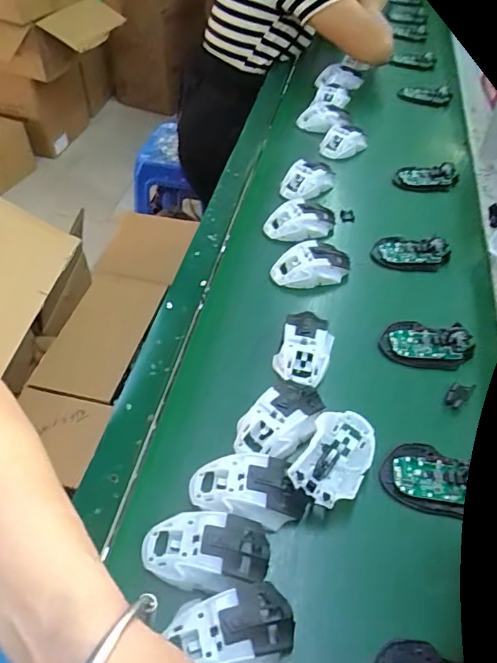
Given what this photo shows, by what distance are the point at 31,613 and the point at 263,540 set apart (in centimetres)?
29.6

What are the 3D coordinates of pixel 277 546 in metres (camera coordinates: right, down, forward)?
(0.028, 0.204, 0.473)

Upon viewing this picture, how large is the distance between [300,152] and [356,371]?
45.3 cm

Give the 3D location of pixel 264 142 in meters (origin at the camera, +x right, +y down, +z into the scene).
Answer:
(0.030, -0.359, 0.945)

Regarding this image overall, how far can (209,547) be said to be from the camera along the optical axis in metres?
0.440

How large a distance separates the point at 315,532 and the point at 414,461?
0.424ft

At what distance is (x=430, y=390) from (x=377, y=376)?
6.3 cm

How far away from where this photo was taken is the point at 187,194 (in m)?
1.791

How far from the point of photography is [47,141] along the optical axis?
6.741ft

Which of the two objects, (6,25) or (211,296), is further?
(6,25)

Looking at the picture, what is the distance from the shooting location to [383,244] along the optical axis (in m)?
0.754

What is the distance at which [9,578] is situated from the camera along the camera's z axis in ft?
0.691

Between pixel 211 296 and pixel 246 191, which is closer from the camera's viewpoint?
pixel 211 296

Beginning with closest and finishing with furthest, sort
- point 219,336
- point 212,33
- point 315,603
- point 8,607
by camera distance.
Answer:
1. point 8,607
2. point 315,603
3. point 219,336
4. point 212,33

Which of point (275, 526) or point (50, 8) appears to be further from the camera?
point (50, 8)

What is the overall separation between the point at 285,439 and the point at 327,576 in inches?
5.31

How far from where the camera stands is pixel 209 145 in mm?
1419

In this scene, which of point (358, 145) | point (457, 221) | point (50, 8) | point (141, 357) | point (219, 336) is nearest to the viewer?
point (141, 357)

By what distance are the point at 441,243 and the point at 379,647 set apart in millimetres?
543

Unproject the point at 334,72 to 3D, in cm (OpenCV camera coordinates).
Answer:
(19.1, -57.2, 109.9)

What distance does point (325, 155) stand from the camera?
912 millimetres

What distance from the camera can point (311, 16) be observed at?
1071mm

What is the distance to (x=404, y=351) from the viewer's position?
626 millimetres
